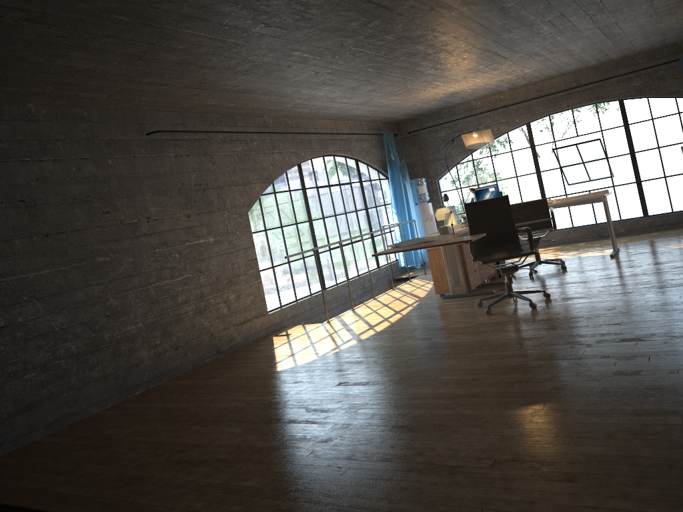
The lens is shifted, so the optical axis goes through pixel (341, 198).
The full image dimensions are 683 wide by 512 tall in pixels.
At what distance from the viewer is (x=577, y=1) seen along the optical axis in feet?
16.4

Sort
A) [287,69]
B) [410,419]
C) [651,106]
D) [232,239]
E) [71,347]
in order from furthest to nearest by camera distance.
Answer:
[651,106] > [232,239] > [287,69] > [71,347] > [410,419]

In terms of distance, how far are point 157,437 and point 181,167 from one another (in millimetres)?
2892

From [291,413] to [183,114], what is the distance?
353 centimetres

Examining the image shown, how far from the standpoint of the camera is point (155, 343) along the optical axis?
529 centimetres

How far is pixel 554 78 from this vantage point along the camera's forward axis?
352 inches

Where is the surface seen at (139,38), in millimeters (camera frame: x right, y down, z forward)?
(-1288, -1022, 3745)

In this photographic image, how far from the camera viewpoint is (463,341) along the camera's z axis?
179 inches

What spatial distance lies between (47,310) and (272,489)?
2.72 metres

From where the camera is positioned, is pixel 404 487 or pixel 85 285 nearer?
pixel 404 487

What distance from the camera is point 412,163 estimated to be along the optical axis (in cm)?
1028

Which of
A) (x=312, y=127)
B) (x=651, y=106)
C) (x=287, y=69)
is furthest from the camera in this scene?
(x=651, y=106)

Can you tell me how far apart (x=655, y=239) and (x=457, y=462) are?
6.31 m

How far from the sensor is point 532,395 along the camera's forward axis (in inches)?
125

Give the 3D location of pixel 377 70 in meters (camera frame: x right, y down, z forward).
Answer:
(0.37, -1.31, 6.00)

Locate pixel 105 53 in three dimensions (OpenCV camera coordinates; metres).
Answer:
(-1.57, -0.96, 3.90)

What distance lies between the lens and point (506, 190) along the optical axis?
24129 millimetres

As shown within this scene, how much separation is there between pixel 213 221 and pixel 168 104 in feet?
4.26

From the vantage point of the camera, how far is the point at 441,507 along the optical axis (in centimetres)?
223

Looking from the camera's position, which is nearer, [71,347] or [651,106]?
[71,347]

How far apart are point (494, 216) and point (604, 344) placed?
2.10 metres

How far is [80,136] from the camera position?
5032 mm

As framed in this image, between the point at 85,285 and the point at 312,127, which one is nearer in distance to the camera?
the point at 85,285
